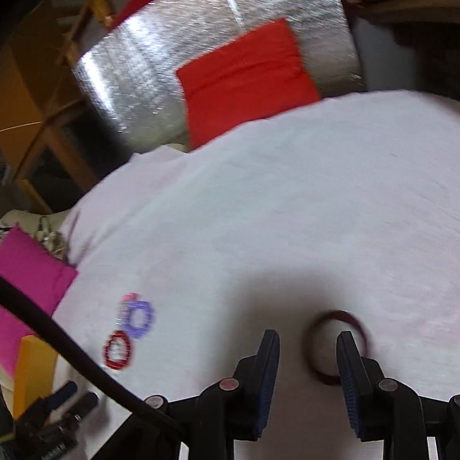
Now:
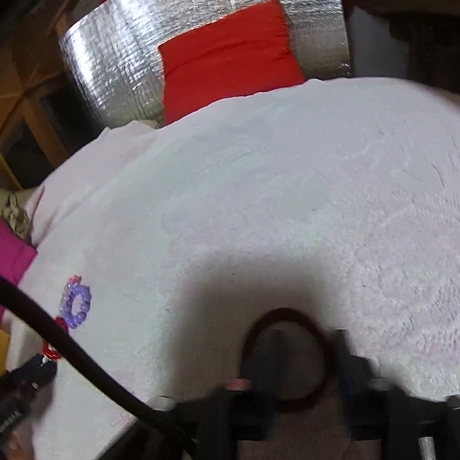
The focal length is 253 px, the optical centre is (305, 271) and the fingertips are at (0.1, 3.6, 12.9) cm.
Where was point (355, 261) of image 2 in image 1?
[379, 271]
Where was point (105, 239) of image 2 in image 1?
[159, 260]
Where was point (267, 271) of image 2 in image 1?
[311, 283]
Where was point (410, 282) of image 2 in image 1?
[421, 285]
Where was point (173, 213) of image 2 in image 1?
[224, 236]
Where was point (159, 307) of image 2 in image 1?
[224, 316]
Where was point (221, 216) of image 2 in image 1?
[269, 238]
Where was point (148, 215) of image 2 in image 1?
[199, 238]
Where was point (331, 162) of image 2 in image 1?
[356, 184]
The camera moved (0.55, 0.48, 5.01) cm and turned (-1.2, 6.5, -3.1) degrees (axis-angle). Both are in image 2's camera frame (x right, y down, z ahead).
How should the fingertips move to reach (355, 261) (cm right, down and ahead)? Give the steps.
Match in image 1: (379, 271)
Lens distortion: small
With the camera's turn undone = (379, 271) rotated by (1.2, -6.5, 3.1) degrees = (349, 269)
Shift in y = 269 - 261 = 8 px, too small to triangulate
Estimated depth ≈ 15.3 cm
Right of the camera = (x - centre x) · depth / focal length = (355 - 305) · 15.3 / 253 = 3.0 cm
Down from the camera = (y - centre y) · depth / focal length = (261 - 271) · 15.3 / 253 = -0.6 cm
Offset = (right, down, depth) - fingertips = (3.0, -0.6, 15.3) - (0.1, 3.6, 12.9) = (2.9, -4.2, 2.4) cm
Between the fingers? no
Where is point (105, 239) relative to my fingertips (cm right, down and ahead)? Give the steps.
Match in image 1: (159, 260)
Lens distortion: too large to triangulate
Estimated depth ≈ 22.9 cm
Right of the camera ≈ -23.7 cm
Down from the camera ≈ -3.8 cm
Offset = (right, down, depth) - fingertips = (-23.7, -3.8, 22.9) - (0.1, 3.6, 12.9) = (-23.8, -7.4, 10.0) cm
Between the fingers? no
